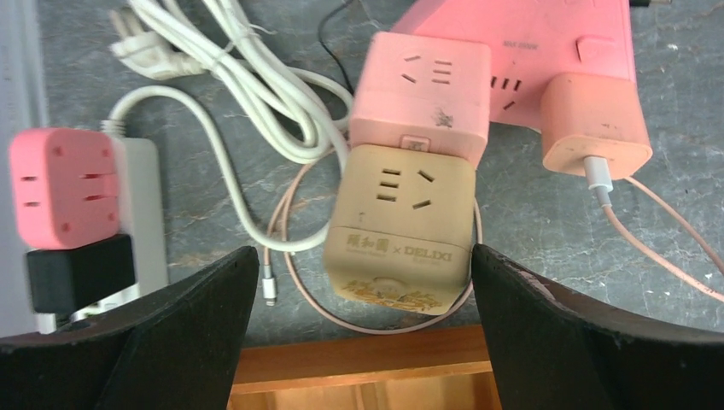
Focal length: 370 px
If the photo were a map with north at the top, would the pink charger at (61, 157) be south of the beige cube plug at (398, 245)?
no

Which side of the beige cube plug, right or left from the camera's view, is farther from the pink charger for a hand to reach in?
right

In a horizontally flipped copy of this photo, is the pink charger to the right or left of the beige cube plug?
right

